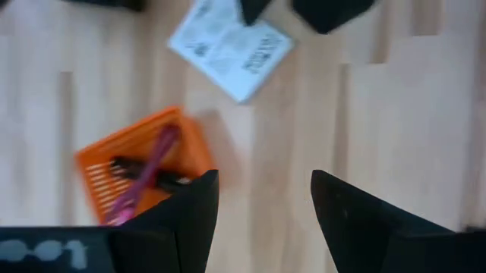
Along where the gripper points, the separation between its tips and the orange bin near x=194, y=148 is 5.4 inches.
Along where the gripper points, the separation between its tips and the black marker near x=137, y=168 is 6.9 inches.
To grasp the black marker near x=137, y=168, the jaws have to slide left.
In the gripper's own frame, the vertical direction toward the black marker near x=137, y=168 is down.
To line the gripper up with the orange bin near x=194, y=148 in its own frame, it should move 2.5 inches to the left and 1.5 inches down.
